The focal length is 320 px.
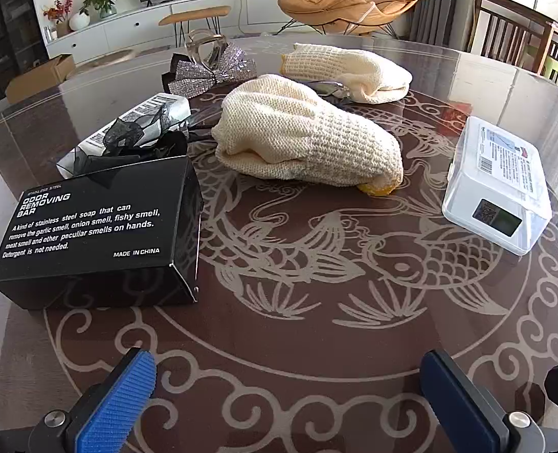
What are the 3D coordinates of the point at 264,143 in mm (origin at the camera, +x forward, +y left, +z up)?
(148, 7, 40)

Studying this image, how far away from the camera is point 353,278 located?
131 millimetres

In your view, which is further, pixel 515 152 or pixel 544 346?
pixel 515 152

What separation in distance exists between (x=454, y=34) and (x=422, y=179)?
252.7 centimetres

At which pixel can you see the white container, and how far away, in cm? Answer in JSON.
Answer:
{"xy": [500, 175], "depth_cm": 13.3}

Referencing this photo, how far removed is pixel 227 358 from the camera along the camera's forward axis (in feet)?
0.357

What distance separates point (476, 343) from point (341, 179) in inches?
4.07

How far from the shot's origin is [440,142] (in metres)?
0.208

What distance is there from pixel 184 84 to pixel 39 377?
0.815 feet

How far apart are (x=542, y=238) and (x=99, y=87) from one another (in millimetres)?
464

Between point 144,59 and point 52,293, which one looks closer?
point 52,293

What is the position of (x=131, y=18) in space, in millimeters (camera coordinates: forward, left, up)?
(1958, 1204, 1756)

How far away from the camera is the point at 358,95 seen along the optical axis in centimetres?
23.1

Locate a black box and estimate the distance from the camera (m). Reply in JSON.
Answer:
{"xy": [98, 233], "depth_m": 0.110}

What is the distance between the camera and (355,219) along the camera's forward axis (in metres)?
0.154

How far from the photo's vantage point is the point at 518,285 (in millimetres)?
124

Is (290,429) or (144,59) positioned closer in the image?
(290,429)

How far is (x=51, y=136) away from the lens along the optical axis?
251 millimetres

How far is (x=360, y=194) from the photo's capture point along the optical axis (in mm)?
167
